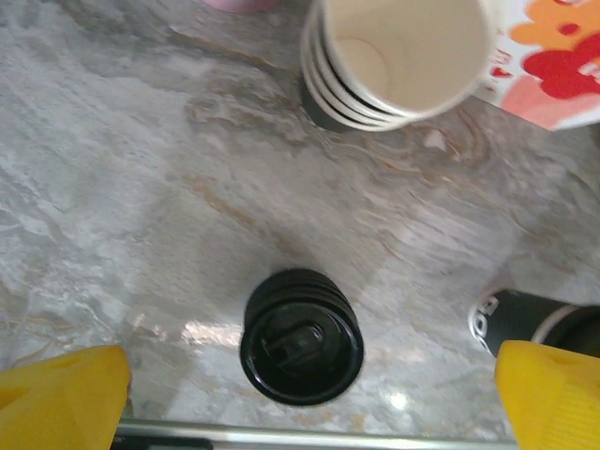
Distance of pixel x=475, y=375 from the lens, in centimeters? 37.4 cm
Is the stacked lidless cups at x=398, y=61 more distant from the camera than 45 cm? No
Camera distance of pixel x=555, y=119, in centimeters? 33.5 cm
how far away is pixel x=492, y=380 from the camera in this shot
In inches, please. 14.9 in
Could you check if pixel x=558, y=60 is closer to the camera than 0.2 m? No
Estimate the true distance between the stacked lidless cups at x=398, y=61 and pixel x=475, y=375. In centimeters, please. 31.3 cm
